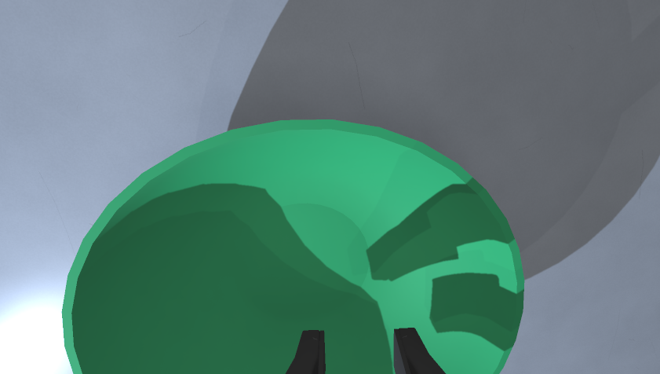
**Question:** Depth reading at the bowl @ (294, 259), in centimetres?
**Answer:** around 19.0 cm

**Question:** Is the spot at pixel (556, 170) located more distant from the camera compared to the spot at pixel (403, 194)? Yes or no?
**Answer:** yes

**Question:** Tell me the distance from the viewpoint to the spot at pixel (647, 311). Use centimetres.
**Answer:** around 24.0 cm

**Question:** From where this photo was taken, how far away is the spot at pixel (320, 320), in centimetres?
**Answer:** around 20.5 cm

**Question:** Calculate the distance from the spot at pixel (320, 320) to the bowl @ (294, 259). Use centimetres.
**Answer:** around 4.1 cm

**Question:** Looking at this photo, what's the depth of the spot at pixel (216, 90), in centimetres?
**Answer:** around 15.9 cm

